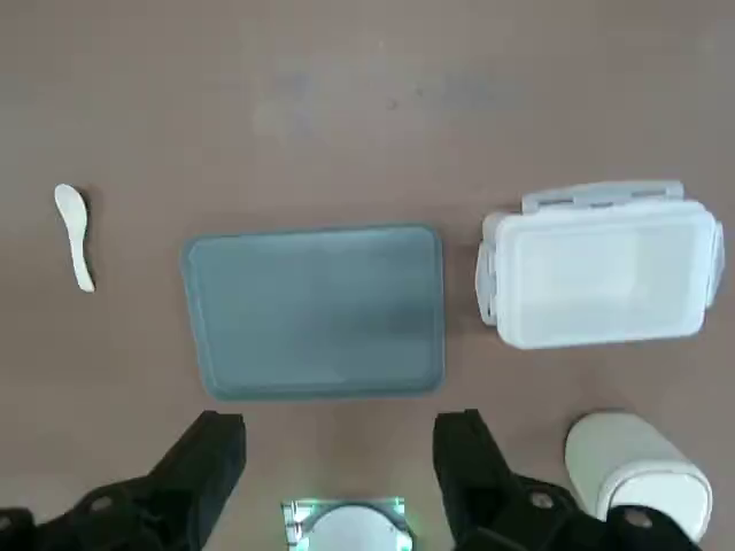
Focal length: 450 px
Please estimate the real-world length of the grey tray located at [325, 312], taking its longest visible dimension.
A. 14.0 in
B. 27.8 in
A
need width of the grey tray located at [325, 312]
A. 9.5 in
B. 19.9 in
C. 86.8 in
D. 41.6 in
A
